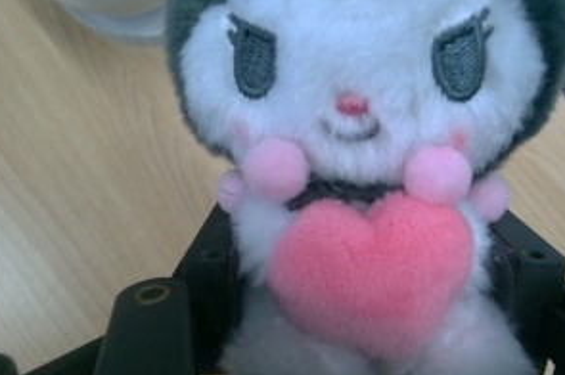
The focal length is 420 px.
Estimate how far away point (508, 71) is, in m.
0.07
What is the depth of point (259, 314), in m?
0.08
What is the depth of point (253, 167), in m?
0.07
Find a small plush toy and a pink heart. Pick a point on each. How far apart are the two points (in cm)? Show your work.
Small plush toy: pixel (366, 75), depth ≈ 6.5 cm
Pink heart: pixel (370, 268), depth ≈ 6.5 cm
Difference across the image ≈ 3.0 cm
Depth difference = 6.5 - 6.5 = 0.0 cm
Distance = sqrt(difference across the image^2 + depth difference^2) = sqrt(3.0^2 + 0.0^2) = 3.0 cm
